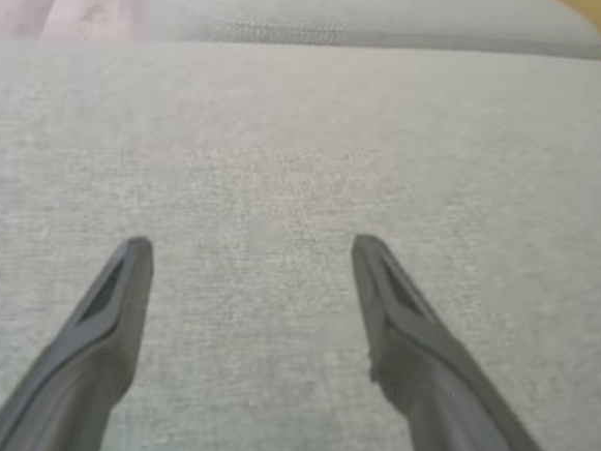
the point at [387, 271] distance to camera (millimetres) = 98
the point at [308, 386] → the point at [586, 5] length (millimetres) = 811
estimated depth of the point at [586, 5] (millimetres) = 744
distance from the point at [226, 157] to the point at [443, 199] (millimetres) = 90
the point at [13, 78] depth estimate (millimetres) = 246
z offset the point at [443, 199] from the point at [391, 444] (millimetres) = 79
